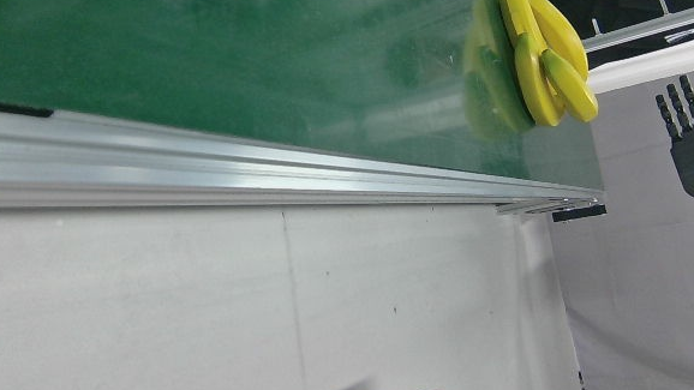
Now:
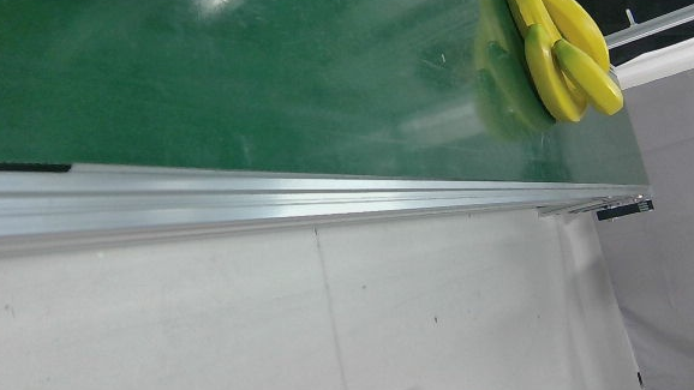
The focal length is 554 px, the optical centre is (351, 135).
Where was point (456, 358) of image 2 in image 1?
[412, 349]
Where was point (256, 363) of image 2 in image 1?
[215, 344]
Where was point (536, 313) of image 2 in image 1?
[489, 309]
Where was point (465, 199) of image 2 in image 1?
[441, 187]
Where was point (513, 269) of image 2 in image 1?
[470, 264]
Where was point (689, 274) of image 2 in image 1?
[634, 278]
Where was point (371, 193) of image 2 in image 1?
[354, 172]
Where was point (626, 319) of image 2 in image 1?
[571, 319]
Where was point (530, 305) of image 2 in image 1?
[484, 300]
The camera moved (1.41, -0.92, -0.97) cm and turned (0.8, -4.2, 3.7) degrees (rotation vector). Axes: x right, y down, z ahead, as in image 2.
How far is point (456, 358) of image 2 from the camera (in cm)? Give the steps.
In image 1: (412, 349)
Lens distortion: small
With the camera's turn undone = (412, 349) rotated by (-0.8, 4.2, -3.7) degrees = (468, 355)
Disparity in x = 468 - 456 = 12 px
Pixels from centre = 468 - 351 = 117 px
Depth = (focal length × move right - pixels from centre × move ahead) / disparity = (554 × 1.41 - 117 × (-0.97)) / 12 = (781.14 - (-113.49)) / 12 = 894.63 / 12 = 74.6 cm
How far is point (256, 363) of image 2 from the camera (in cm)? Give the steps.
In image 1: (215, 344)
Lens distortion: small
With the camera's turn undone = (215, 344) rotated by (-0.8, 4.2, -3.7) degrees = (271, 357)
Disparity in x = 271 - 256 = 15 px
Pixels from centre = 271 - 351 = -80 px
Depth = (focal length × move right - pixels from centre × move ahead) / disparity = (554 × 1.41 - (-80) × (-0.97)) / 15 = (781.14 - 77.6) / 15 = 703.54 / 15 = 46.9 cm
